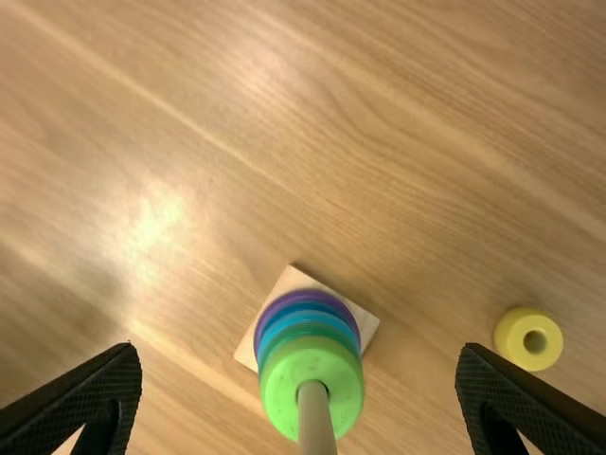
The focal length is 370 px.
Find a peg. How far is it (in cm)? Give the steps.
Position in the image: (314, 417)
Endpoints: (300, 422), (329, 417)
Apparent size = √((329 − 300)² + (422 − 417)²) = 29 px
Actual size ≈ 1.2 cm
Depth = focal length × actual size ÷ apparent size = 370 × 1.2 ÷ 29 = 15.3 cm
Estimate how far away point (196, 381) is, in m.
0.299
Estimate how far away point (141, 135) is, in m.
0.300
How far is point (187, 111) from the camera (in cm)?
30.0
